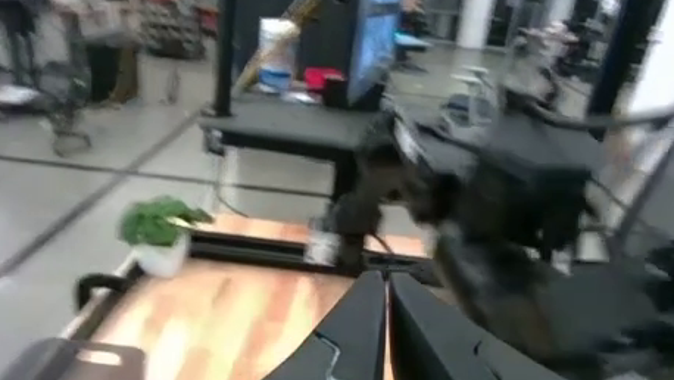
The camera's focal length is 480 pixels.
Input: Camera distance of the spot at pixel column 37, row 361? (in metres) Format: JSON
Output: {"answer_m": 0.542}
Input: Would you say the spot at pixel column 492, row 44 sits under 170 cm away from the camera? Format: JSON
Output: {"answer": false}
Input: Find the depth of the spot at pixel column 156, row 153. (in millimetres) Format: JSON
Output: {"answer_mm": 2809}
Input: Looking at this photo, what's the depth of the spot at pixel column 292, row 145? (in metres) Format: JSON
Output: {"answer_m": 1.184}
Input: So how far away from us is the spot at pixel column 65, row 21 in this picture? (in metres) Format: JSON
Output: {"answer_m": 3.805}
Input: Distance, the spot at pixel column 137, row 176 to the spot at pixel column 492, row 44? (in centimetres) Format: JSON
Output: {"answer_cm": 318.8}
